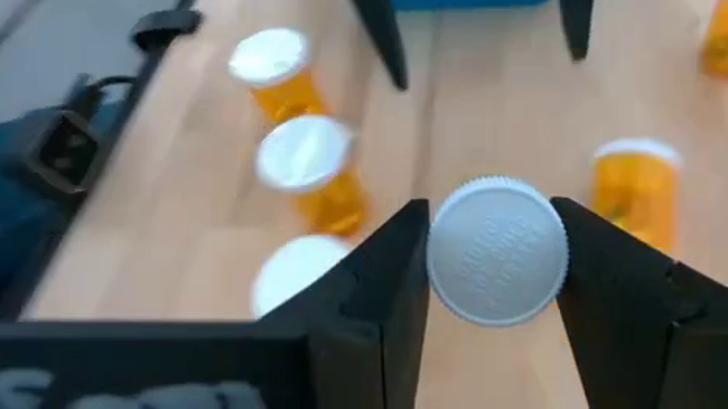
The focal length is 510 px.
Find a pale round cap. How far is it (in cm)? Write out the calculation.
Location: (308, 254)
Endpoints: (252, 295), (336, 239)
Size in the image = sqrt((336 - 252)**2 + (295 - 239)**2) = 101 px
Actual size ~ 4.1 cm
Distance = focal length * actual size / size in the image = 510 * 4.1 / 101 = 20.7 cm
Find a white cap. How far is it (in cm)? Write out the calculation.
Location: (500, 254)
Endpoints: (445, 304), (549, 200)
Size in the image = sqrt((549 - 445)**2 + (304 - 200)**2) = 147 px
Actual size ~ 2.7 cm
Distance = focal length * actual size / size in the image = 510 * 2.7 / 147 = 9.4 cm
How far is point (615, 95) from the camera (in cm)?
33.2
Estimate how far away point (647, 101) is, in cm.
32.6
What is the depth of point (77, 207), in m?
0.330
